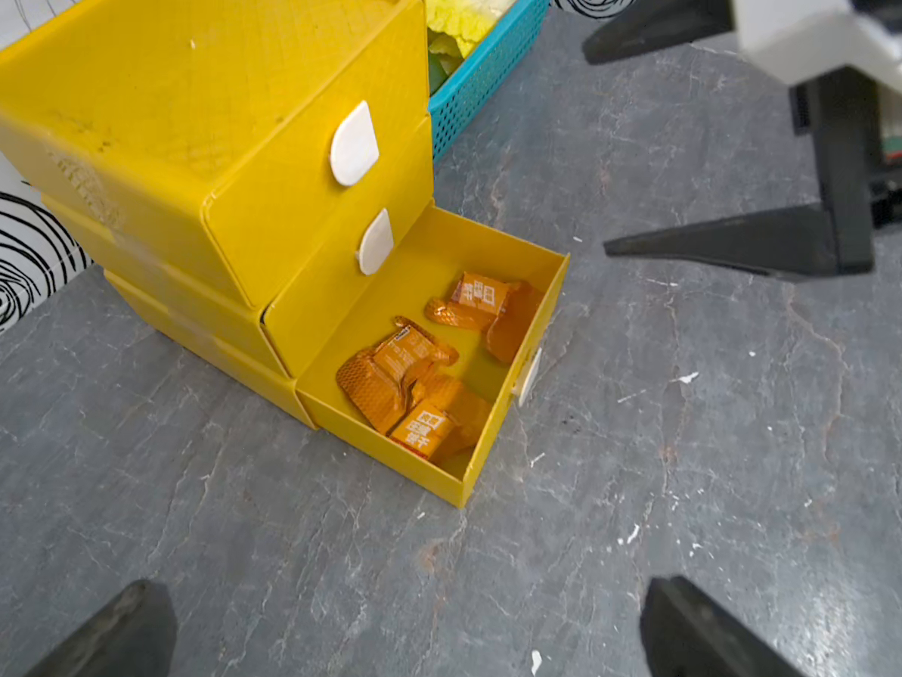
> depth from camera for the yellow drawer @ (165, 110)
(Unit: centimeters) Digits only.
25.8
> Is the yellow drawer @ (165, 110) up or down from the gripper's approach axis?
up
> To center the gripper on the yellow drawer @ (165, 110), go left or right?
left
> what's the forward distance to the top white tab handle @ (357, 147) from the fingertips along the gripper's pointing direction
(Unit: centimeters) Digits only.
22.4
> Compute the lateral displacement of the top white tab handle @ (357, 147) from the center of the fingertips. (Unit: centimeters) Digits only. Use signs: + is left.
2.6
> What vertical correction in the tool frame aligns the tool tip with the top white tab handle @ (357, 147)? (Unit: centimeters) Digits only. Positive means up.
3.7
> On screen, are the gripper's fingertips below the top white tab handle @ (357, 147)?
yes
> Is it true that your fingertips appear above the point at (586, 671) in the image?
yes
